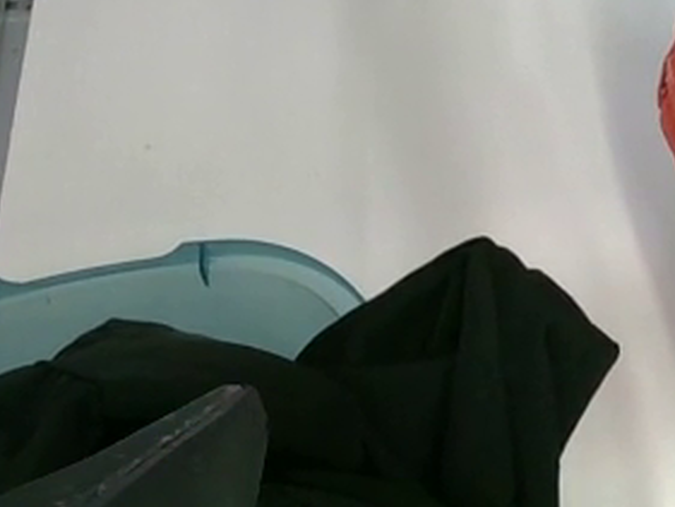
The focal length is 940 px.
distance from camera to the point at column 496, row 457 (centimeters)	29.3
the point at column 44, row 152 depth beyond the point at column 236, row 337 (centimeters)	12.4
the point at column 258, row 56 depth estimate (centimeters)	62.5
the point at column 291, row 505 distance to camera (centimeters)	23.2
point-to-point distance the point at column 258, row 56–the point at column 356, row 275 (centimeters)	17.2
